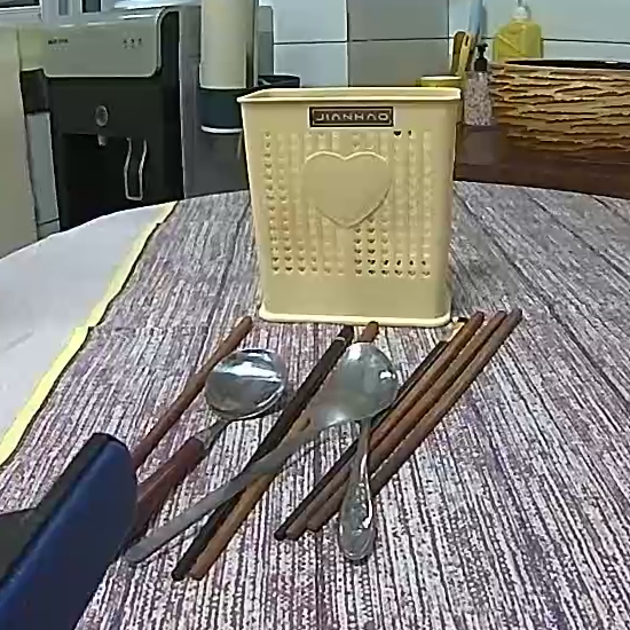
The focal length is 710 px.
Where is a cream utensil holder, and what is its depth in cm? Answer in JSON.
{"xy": [345, 167], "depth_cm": 44.2}
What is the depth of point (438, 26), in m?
1.429
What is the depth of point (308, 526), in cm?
27.0
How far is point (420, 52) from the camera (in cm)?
137.6
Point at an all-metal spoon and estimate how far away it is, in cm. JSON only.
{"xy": [363, 384], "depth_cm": 36.3}
